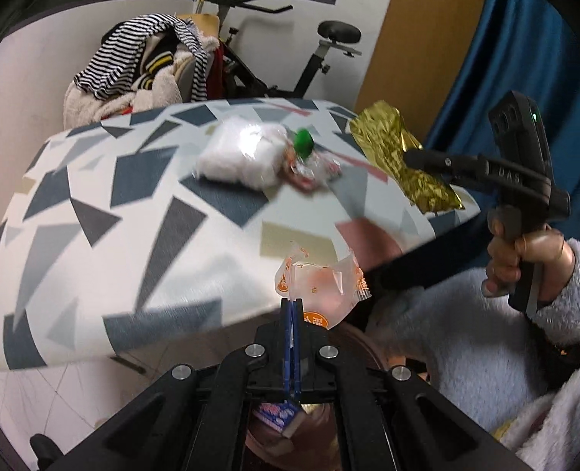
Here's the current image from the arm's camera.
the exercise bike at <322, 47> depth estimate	32.6 inches
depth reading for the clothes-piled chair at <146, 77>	22.5 inches
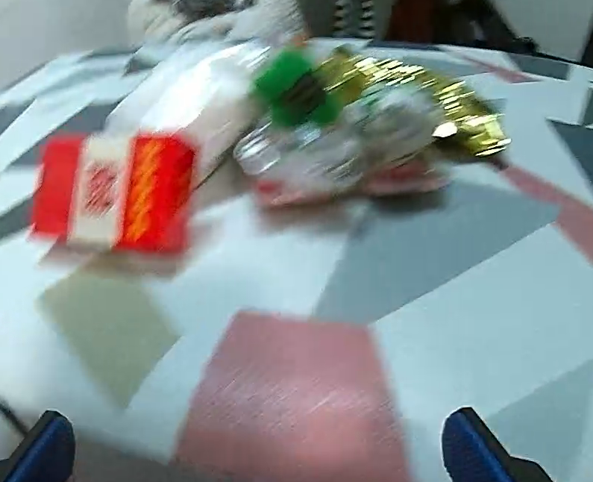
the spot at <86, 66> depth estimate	24.2 inches
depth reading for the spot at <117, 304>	7.7 inches
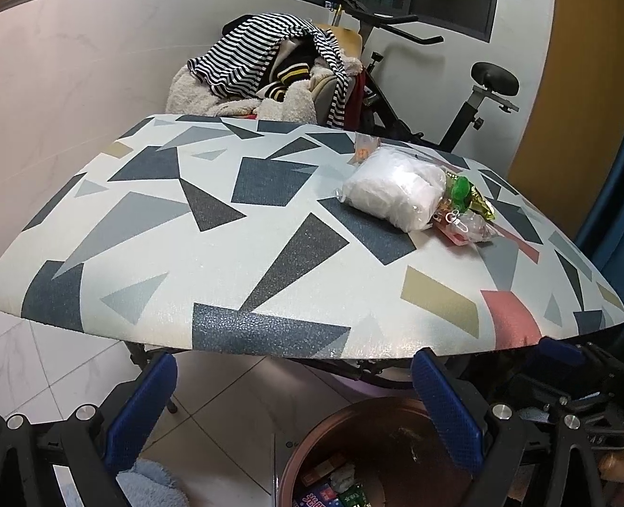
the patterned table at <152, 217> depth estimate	11.0 inches
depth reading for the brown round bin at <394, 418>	13.5 inches
